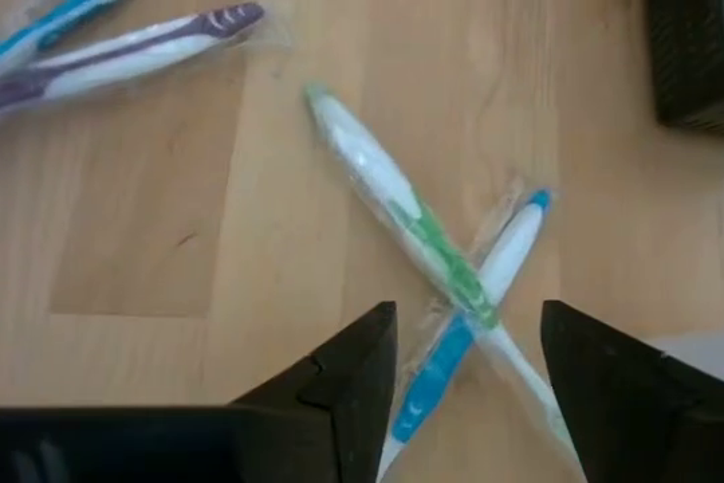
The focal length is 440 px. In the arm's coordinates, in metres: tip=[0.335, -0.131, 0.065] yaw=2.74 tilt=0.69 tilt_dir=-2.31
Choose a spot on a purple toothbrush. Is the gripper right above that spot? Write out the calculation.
Purple toothbrush: at (150, 48)
Where the gripper would land: (409, 336)
Offset right in the picture ~ -0.102 m
Offset up in the picture ~ 0.098 m
Picture right, in the arm's axes = (cos(yaw), sin(yaw)) = (cos(2.74), sin(2.74)) = (-0.920, 0.391)
Picture up, in the arm's axes = (-sin(yaw), cos(yaw)) = (-0.391, -0.920)
Move = offset right * picture right + offset up * picture up = -0.102 * (-0.920, 0.391) + 0.098 * (-0.391, -0.920) = (0.056, -0.130) m
New position = tip + move = (0.335, -0.131) + (0.056, -0.130) = (0.391, -0.261) m
Length of the move = sqrt(0.056**2 + (-0.130)**2) = 0.142 m
Lined up (within 0.02 m)? 0.142 >= 0.02, so no
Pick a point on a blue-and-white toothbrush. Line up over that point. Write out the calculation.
Blue-and-white toothbrush: at (16, 51)
Where the gripper would land: (409, 336)
Offset right in the picture ~ -0.142 m
Offset up in the picture ~ 0.089 m
Picture right, in the arm's axes = (cos(yaw), sin(yaw)) = (cos(2.74), sin(2.74)) = (-0.920, 0.391)
Picture up, in the arm's axes = (-sin(yaw), cos(yaw)) = (-0.391, -0.920)
Move = offset right * picture right + offset up * picture up = -0.142 * (-0.920, 0.391) + 0.089 * (-0.391, -0.920) = (0.096, -0.137) m
New position = tip + move = (0.335, -0.131) + (0.096, -0.137) = (0.431, -0.268) m
Length of the move = sqrt(0.096**2 + (-0.137)**2) = 0.167 m
Already lined up (within 0.02 m)? 0.167 >= 0.02, so no
